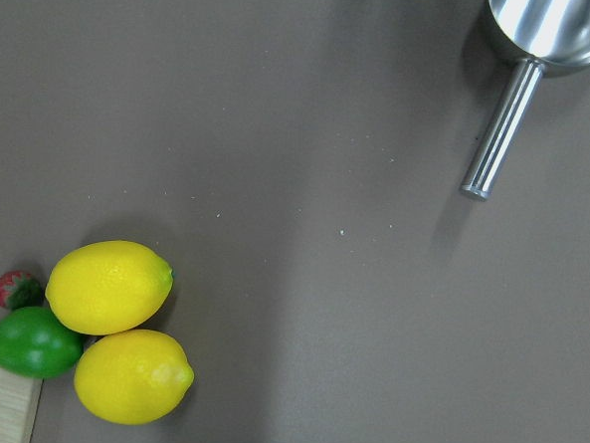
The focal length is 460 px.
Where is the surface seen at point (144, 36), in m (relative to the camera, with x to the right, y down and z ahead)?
(-0.118, -0.145, 0.360)

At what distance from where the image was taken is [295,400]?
0.36 meters

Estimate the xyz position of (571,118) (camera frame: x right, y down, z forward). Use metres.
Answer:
(0.200, -0.074, 0.336)

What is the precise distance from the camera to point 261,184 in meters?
0.36

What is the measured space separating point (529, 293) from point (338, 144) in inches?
7.09

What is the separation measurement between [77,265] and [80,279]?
0.01m

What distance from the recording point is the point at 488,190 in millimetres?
291

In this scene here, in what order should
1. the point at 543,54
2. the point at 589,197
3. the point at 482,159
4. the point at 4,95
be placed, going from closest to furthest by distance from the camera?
the point at 482,159
the point at 543,54
the point at 589,197
the point at 4,95

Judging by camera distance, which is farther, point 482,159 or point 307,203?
point 307,203

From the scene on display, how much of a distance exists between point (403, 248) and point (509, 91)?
0.424ft

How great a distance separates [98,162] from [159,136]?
5.5 centimetres

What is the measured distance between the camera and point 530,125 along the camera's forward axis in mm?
339

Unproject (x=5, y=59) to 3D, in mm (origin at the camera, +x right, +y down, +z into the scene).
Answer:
(-235, -132, 369)

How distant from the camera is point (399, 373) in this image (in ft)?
1.16

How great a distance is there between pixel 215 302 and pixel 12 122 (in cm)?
22.1

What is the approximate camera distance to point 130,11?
1.180 feet

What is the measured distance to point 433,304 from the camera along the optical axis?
1.151ft

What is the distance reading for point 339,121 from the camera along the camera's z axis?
35.1 centimetres

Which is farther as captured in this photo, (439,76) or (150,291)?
(439,76)

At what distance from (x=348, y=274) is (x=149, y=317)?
0.15 metres

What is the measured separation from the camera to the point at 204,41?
35.6 centimetres

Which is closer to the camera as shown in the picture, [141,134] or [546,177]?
[546,177]

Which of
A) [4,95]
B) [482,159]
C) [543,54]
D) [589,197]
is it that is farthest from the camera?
[4,95]
